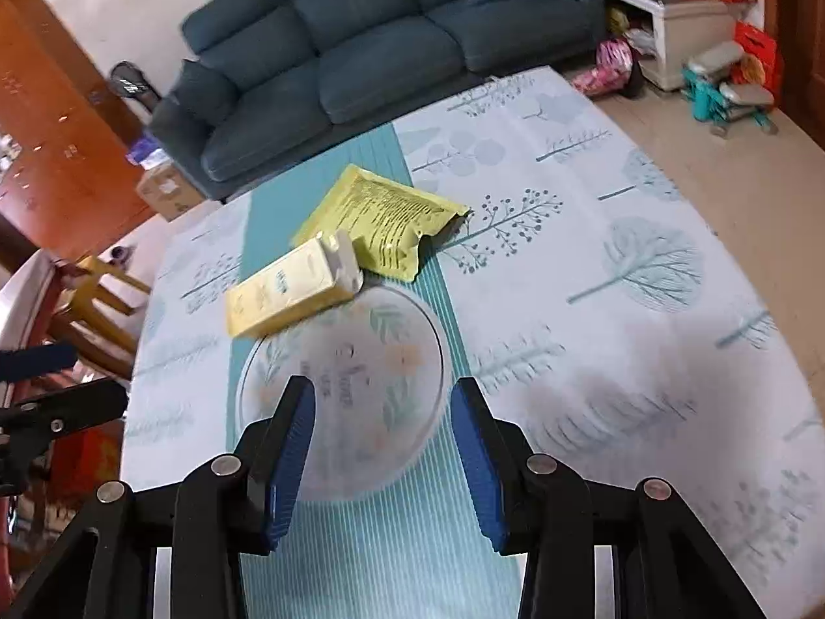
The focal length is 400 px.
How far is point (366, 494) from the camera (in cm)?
25.8
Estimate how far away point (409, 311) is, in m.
0.331
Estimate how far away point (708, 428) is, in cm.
18.2
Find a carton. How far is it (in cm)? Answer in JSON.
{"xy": [292, 294], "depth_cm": 33.9}
